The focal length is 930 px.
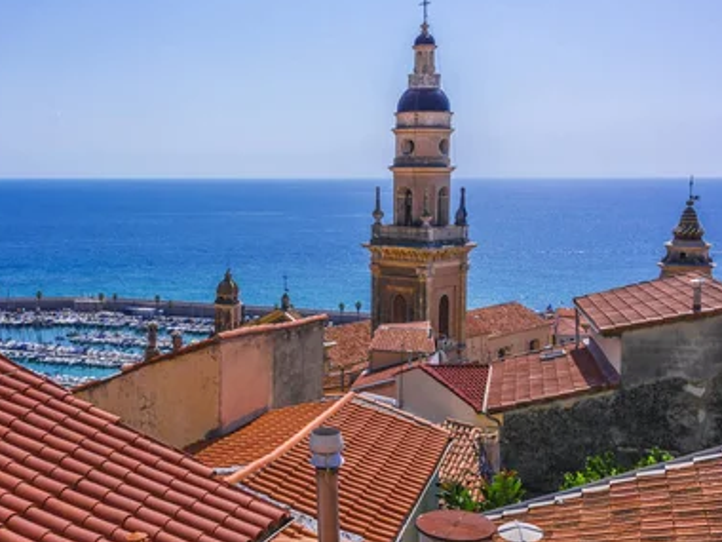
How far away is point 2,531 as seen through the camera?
4.53m

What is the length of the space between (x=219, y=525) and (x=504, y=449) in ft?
27.3

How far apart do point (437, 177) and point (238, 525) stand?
32.0 metres

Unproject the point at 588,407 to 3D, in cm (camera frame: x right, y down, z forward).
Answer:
(314, 190, 1308)

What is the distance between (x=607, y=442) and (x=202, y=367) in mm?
5782

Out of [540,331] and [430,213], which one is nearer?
[430,213]

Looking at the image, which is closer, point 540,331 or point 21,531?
point 21,531

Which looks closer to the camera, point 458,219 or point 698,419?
point 698,419

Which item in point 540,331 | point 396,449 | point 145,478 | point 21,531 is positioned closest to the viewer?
point 21,531

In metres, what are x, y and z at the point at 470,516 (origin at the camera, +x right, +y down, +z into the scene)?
(0.93, 2.10, 8.00)

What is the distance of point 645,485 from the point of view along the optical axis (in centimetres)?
896

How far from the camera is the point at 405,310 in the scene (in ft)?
124

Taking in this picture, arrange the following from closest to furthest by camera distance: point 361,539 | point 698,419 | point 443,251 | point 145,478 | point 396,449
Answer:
point 145,478, point 361,539, point 396,449, point 698,419, point 443,251

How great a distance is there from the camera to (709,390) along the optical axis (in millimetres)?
13080

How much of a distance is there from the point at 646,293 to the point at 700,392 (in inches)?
108

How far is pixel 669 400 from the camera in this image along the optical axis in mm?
13096

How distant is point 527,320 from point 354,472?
131 ft

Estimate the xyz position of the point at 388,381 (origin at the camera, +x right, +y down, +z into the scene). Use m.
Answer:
(0.62, 2.52, 21.26)

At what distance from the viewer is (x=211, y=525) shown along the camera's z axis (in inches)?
213

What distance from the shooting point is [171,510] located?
5.42 metres

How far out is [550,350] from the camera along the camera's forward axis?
57.2 feet

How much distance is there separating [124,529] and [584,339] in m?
15.9

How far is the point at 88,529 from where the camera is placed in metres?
4.85
